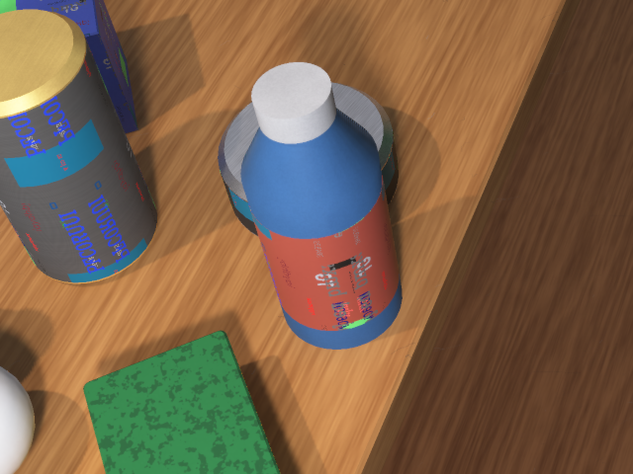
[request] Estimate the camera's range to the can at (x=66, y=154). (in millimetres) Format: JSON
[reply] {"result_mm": 486}
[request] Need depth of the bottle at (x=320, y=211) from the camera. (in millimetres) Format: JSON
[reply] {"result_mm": 434}
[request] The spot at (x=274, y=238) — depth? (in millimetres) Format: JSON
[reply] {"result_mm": 453}
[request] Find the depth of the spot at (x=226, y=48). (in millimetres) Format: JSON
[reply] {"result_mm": 646}
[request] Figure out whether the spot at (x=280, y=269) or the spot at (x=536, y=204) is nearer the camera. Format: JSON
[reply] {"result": "spot at (x=280, y=269)"}
